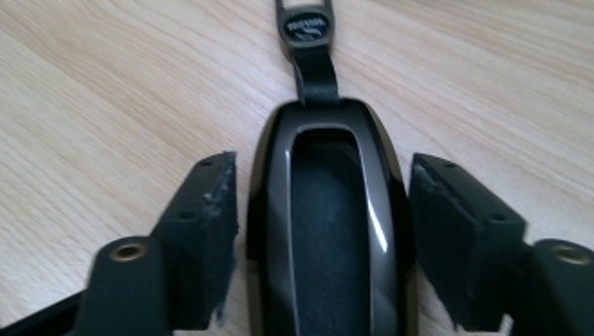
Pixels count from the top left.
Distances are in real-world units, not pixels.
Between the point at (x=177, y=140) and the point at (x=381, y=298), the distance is 8 cm.
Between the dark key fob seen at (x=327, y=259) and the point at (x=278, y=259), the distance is 1 cm.
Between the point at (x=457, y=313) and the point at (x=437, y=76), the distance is 9 cm.
